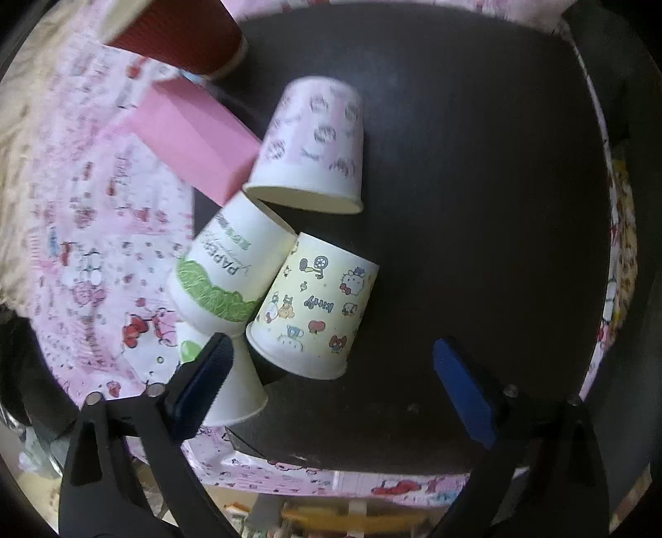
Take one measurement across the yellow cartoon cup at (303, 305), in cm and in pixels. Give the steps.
Actual size ≈ 5.9 cm
Endpoints: (269, 290), (358, 329)
Size in pixels = √((358 - 269)² + (329 - 290)²) = 97 px
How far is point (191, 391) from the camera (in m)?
0.07
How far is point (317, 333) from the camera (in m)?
0.14
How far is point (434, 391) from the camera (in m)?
0.20
